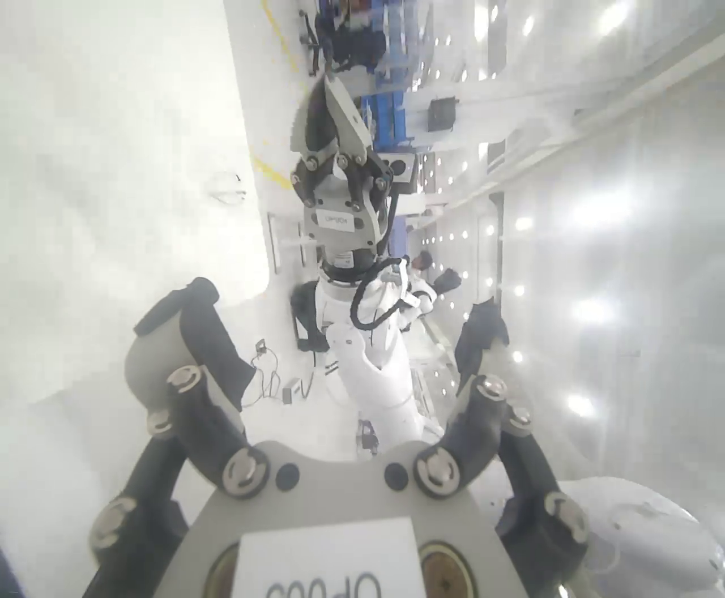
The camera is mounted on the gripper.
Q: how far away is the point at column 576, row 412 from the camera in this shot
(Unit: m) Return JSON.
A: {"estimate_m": 4.47}
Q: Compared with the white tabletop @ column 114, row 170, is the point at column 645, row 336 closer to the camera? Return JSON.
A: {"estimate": false}
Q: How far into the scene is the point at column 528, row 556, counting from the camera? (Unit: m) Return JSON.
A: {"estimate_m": 0.06}
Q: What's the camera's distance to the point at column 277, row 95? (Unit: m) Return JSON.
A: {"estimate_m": 2.34}
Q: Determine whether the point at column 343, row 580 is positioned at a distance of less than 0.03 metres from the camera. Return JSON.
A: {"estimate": false}
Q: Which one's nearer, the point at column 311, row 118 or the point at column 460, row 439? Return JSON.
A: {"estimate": "point at column 460, row 439"}
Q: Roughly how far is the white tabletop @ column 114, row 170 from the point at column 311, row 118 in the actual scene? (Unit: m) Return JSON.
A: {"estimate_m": 0.21}
